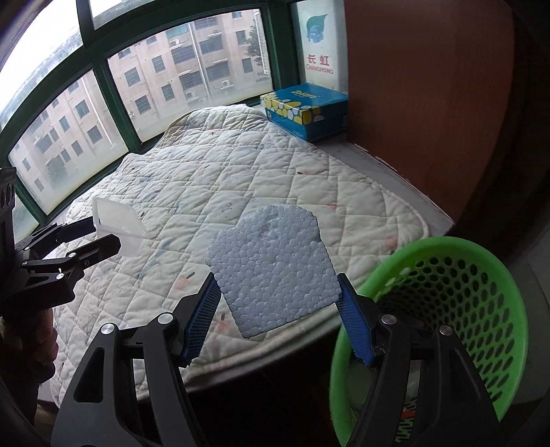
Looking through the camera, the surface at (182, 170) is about 46.3 centimetres away.
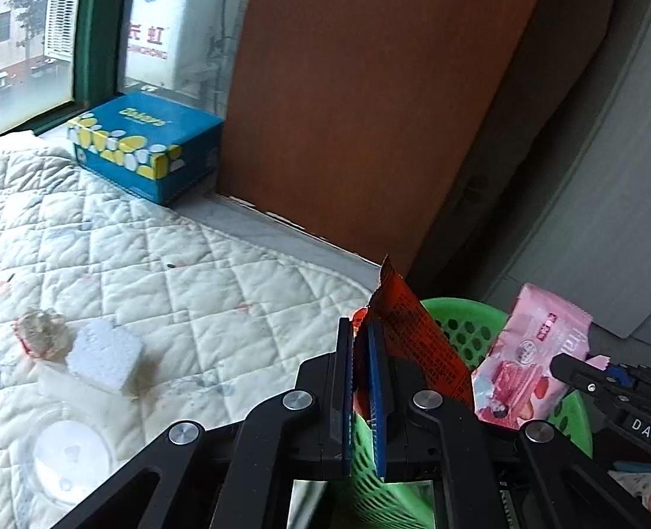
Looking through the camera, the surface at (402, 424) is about 7.5 centimetres away.
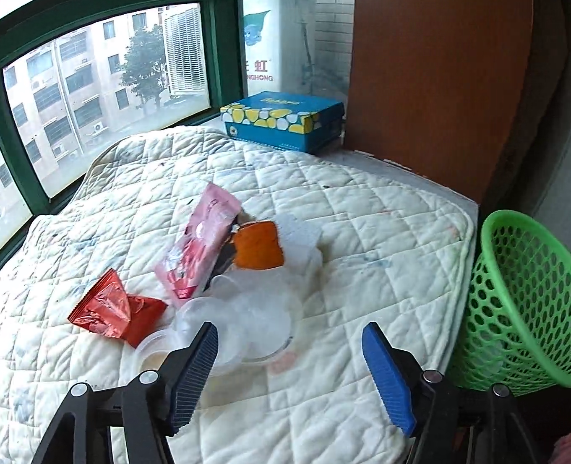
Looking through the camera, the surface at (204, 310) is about 19.8 centimetres away.
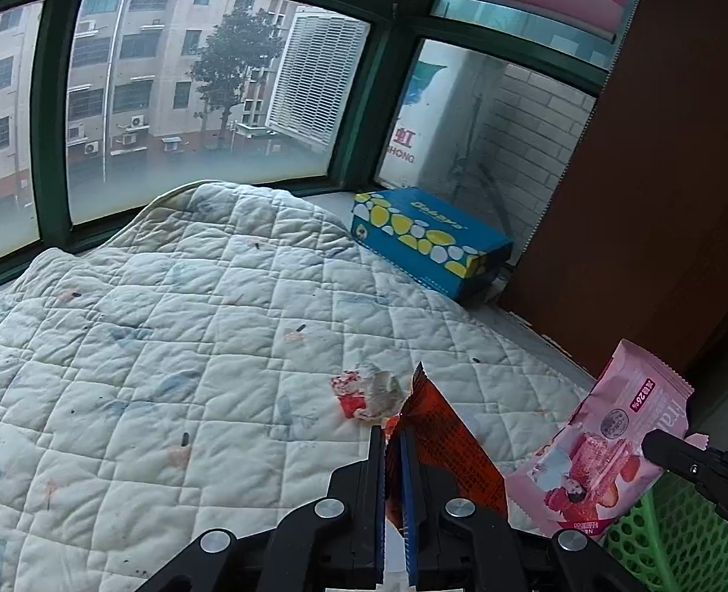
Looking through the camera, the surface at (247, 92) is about 55.8 centimetres away.
